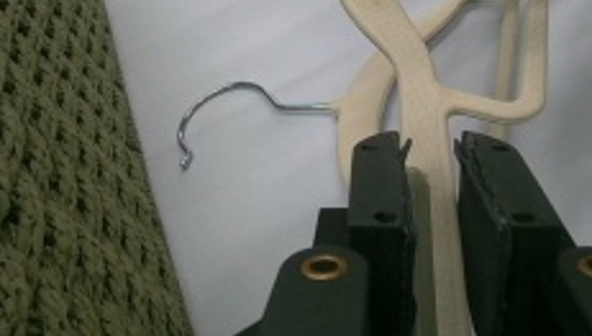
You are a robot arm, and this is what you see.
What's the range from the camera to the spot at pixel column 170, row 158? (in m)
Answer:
0.27 metres
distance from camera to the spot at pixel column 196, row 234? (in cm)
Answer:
24 centimetres
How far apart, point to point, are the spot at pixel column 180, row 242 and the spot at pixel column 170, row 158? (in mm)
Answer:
49 millimetres
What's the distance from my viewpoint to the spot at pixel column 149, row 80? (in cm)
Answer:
31 centimetres
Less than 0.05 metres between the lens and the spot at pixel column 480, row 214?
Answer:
no
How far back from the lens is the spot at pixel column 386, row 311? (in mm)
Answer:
79 millimetres
